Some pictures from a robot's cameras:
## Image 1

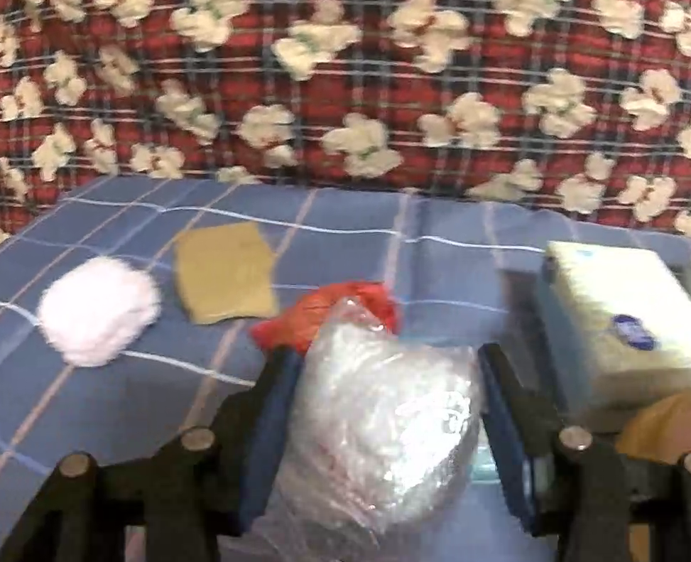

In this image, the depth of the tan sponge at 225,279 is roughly 9.9 inches.
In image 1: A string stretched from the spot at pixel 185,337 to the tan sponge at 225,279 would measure 1.7 inches.
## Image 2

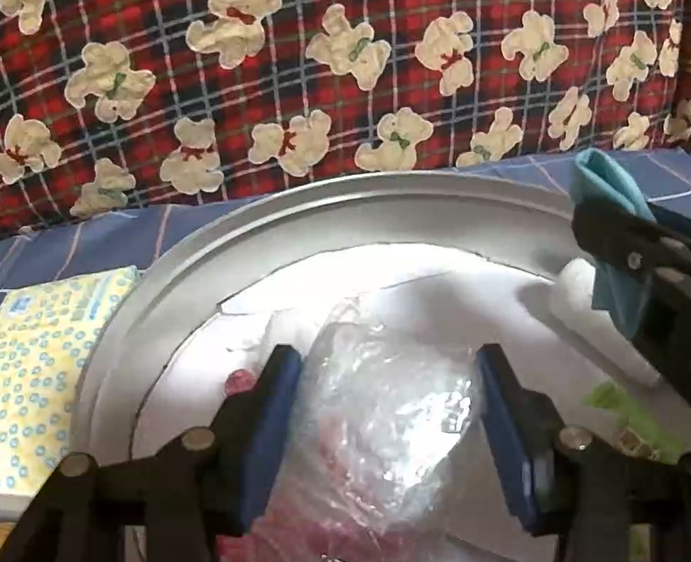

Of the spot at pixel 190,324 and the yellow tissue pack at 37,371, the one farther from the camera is the spot at pixel 190,324.
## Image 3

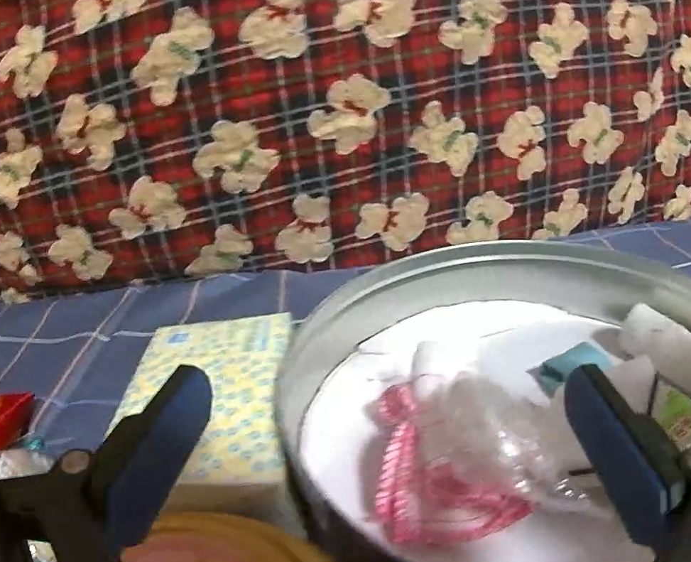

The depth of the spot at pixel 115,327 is 14.2 inches.
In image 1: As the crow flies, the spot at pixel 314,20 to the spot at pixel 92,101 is 11.9 inches.
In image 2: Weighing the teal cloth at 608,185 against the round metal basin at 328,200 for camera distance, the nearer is the teal cloth.
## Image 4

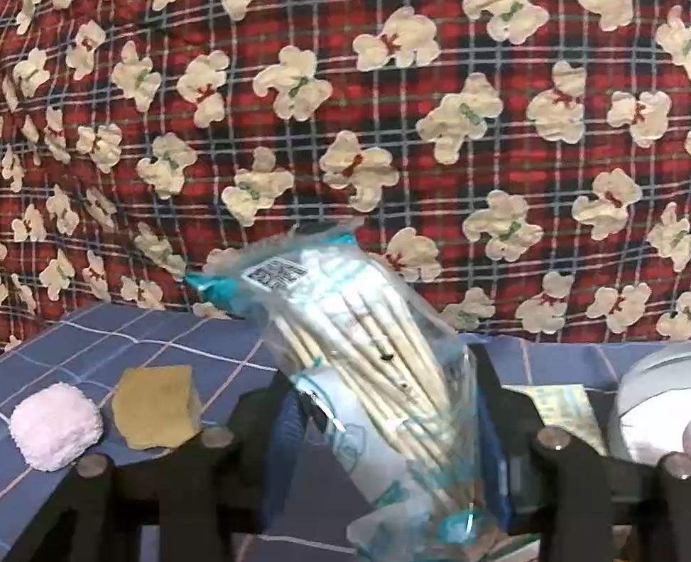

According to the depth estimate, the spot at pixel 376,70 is 13.9 inches from the camera.
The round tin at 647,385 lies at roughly 10.4 inches from the camera.
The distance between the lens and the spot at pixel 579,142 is 13.6 inches.
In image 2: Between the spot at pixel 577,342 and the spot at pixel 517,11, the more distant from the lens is the spot at pixel 517,11.
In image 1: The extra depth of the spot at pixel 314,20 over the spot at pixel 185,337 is 3.5 inches.
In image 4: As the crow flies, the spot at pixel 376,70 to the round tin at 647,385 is 13.7 inches.
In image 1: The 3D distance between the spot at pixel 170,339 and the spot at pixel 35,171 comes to 17.9 inches.
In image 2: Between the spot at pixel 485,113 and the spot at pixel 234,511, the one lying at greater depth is the spot at pixel 485,113.
